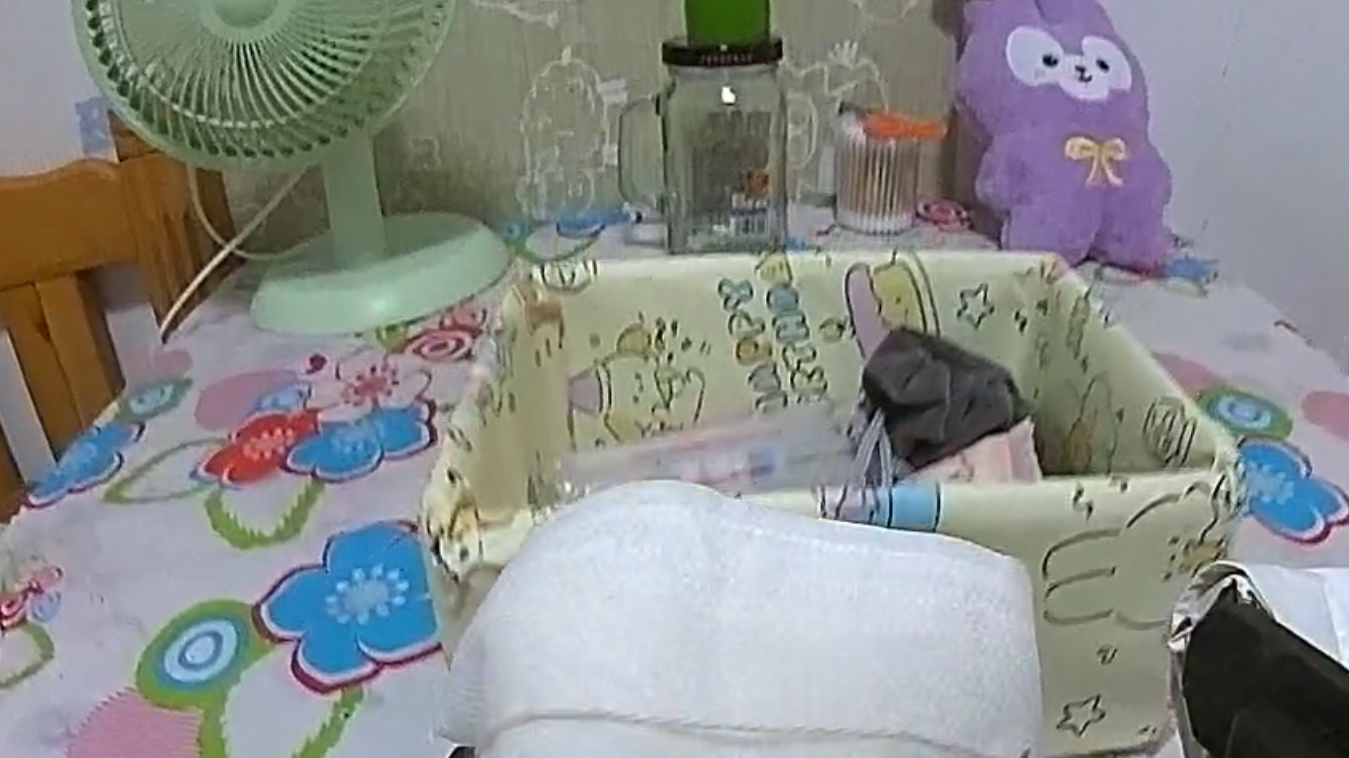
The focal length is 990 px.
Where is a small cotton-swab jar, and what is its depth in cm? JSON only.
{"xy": [886, 169], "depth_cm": 62.2}
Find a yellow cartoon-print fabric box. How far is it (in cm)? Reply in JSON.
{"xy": [1139, 560], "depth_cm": 22.2}
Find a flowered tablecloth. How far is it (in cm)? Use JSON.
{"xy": [166, 675], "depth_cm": 30.0}
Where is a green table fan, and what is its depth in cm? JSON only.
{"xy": [278, 37], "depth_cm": 39.8}
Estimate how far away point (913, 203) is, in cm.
64.9
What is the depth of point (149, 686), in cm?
29.4
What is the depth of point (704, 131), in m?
0.543
